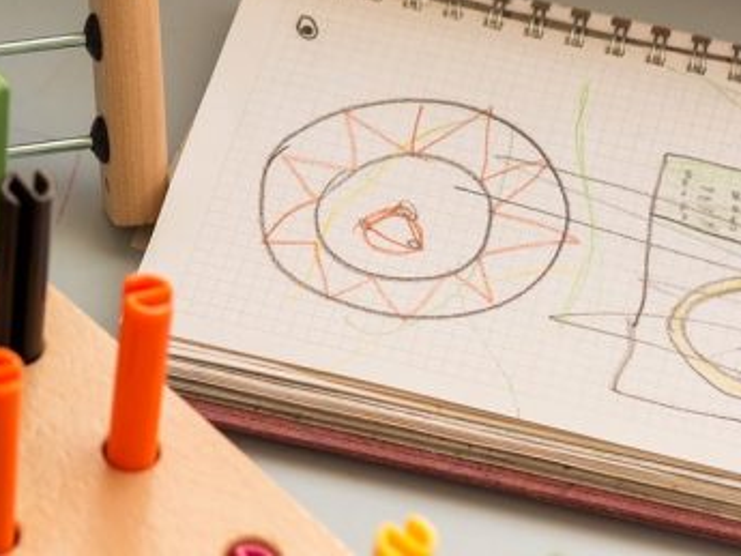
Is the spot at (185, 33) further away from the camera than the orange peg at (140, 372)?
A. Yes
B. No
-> A
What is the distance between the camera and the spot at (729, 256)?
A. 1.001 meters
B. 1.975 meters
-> A
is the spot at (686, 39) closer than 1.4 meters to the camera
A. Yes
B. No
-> A
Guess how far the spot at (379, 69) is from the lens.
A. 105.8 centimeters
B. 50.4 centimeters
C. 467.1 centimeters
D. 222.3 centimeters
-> A
